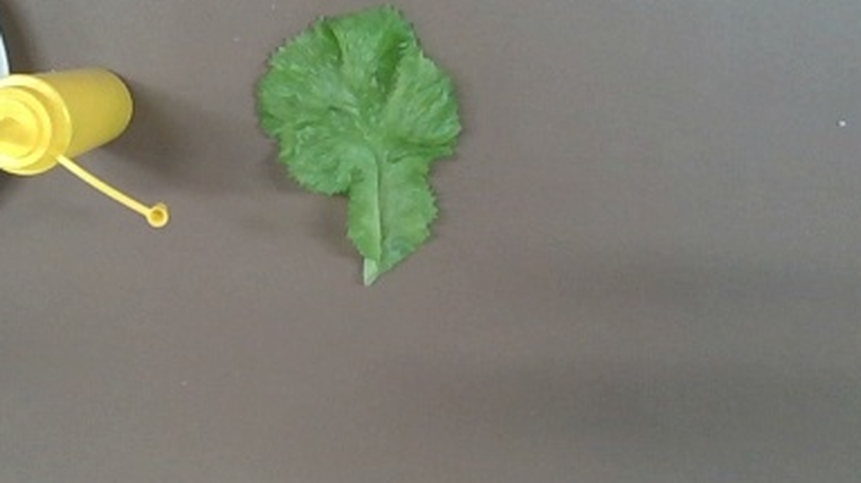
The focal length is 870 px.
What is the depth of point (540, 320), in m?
0.576
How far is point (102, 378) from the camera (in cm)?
59.2
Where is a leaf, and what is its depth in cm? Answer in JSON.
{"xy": [356, 106], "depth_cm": 52.5}
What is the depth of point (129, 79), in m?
0.545
